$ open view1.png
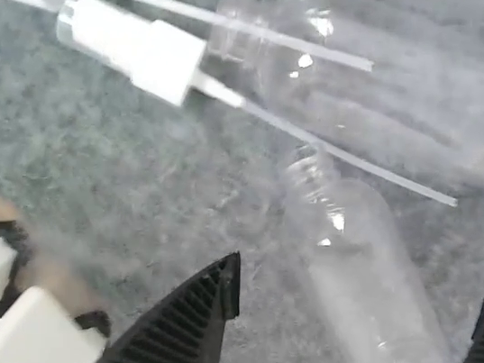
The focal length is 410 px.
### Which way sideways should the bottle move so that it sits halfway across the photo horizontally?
left

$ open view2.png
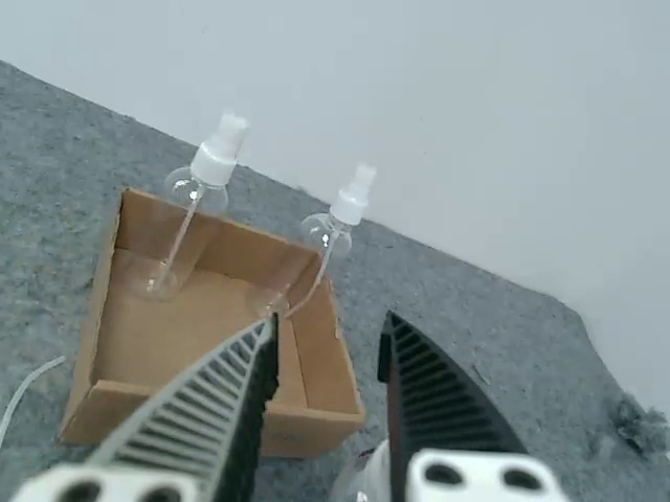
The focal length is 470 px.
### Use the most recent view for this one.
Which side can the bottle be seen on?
left

